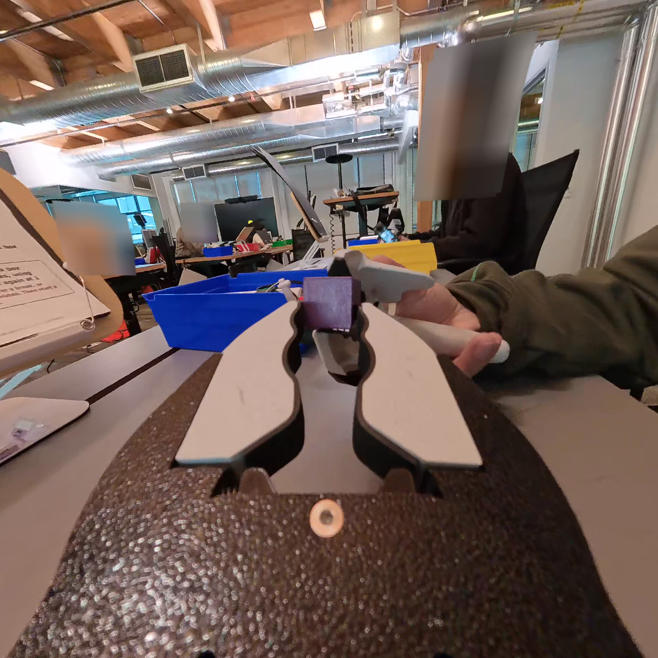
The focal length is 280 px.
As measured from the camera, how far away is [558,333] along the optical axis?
0.883ft

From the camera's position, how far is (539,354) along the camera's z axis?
0.28 meters

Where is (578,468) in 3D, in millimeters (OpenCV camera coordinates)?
(172, 96, 191)

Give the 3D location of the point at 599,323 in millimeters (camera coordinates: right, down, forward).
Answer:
(267, -6, 273)

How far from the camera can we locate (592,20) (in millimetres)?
2530

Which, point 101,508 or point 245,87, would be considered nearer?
point 101,508

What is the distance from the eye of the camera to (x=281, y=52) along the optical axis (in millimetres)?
2953

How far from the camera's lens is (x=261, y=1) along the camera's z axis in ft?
10.43

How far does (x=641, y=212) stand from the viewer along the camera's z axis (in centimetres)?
269.0

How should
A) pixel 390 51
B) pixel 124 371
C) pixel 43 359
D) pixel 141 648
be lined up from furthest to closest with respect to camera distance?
pixel 390 51, pixel 124 371, pixel 43 359, pixel 141 648

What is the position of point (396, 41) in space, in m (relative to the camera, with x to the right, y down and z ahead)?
(0.680, -2.903, 2.789)

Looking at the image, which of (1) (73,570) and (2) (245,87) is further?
(2) (245,87)

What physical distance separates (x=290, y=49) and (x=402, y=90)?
6.800 feet

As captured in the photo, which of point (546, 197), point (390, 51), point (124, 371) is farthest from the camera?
point (390, 51)

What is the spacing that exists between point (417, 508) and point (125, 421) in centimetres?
35.0

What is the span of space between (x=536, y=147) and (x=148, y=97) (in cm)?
460.7

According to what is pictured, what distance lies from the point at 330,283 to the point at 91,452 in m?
0.29

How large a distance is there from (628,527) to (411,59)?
4815 millimetres

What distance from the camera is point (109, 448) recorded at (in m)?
0.26

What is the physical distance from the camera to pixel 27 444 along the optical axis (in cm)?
26.9

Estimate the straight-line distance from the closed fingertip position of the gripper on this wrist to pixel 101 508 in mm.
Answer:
109

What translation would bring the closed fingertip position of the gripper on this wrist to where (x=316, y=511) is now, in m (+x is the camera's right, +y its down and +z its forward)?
(-0.002, 0.044, -0.093)

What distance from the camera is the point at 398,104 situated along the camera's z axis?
14.337 ft

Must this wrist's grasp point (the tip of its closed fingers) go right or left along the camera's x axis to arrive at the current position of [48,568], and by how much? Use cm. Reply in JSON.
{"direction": "left", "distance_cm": 16.5}

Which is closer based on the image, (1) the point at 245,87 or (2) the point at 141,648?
(2) the point at 141,648

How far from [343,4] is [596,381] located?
185.65 inches

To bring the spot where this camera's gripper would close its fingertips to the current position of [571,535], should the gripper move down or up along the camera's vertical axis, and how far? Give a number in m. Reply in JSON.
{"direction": "down", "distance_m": 0.048}
